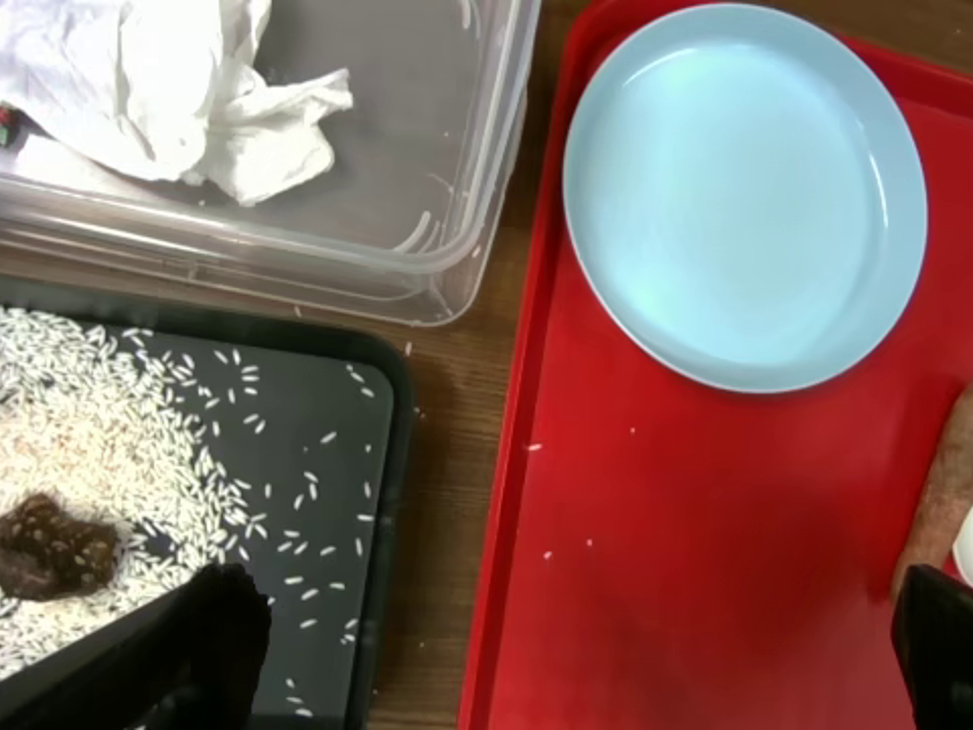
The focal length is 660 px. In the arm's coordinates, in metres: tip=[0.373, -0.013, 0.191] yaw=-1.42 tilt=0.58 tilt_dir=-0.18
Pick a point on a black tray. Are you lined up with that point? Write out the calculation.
Black tray: pixel (347, 477)
Going straight down, the gripper lands at: (482, 484)
Gap right in the image ≈ -0.057 m
Gap up in the image ≈ 0.003 m
Image right, in the arm's axes = (cos(yaw), sin(yaw)) = (cos(-1.42), sin(-1.42)) = (0.150, -0.989)
Image up, in the arm's axes = (-sin(yaw), cos(yaw)) = (0.989, 0.150)
Move = gap right × image right + gap up × image up = -0.057 × (0.150, -0.989) + 0.003 × (0.989, 0.150) = (-0.006, 0.057) m
New position = tip + move = (0.373, -0.013) + (-0.006, 0.057) = (0.367, 0.044) m
Length of the move = √((-0.006)² + 0.057²) = 0.057 m
Lined up (within 0.02 m)? 0.057 ≥ 0.02, so no
